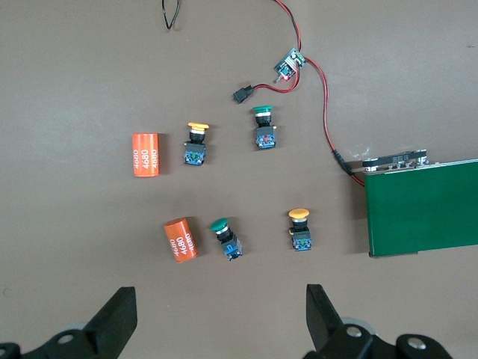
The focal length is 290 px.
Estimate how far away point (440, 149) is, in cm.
54.7
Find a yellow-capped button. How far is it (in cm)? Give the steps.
Pixel: (299, 213)
Edges: (288, 213), (308, 213)
Apparent span = 308 - 288 = 20 px
True span ≈ 3.8 cm
Distance from the camera = focal length × true span / apparent span = 290 × 3.8 / 20 = 55.1 cm
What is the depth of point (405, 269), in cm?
59.1
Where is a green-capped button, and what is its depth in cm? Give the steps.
Pixel: (219, 224)
Edges: (211, 230), (227, 219)
Apparent span = √((227 - 211)² + (230 - 219)²) = 19 px
True span ≈ 3.8 cm
Distance from the camera = focal length × true span / apparent span = 290 × 3.8 / 19 = 58.0 cm
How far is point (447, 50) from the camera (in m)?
0.52
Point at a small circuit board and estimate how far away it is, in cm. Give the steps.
Pixel: (286, 67)
Edges: (277, 78), (300, 54)
Apparent span = √((300 - 277)² + (78 - 54)²) = 33 px
True span ≈ 5.7 cm
Distance from the camera = focal length × true span / apparent span = 290 × 5.7 / 33 = 50.1 cm
